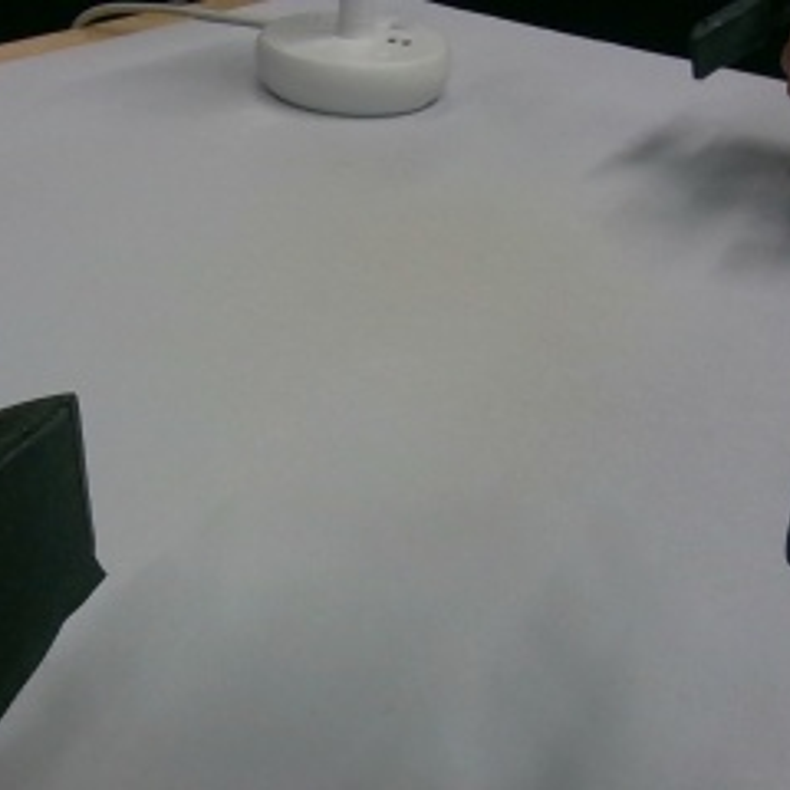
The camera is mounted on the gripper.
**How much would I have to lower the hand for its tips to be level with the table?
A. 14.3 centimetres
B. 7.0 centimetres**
B

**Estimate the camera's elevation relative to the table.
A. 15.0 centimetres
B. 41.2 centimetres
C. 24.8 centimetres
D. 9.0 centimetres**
A

